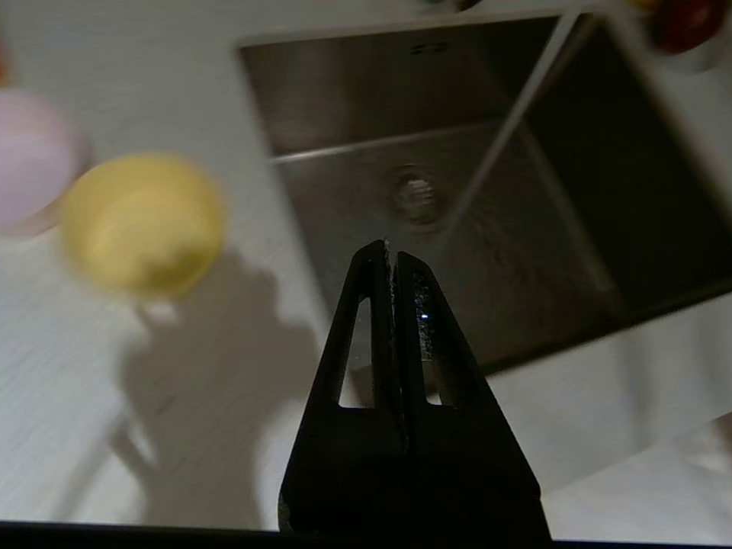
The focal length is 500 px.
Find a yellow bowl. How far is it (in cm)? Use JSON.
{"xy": [142, 212], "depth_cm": 43.0}
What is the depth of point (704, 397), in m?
0.453
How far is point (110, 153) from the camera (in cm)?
44.1
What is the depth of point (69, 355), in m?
0.371
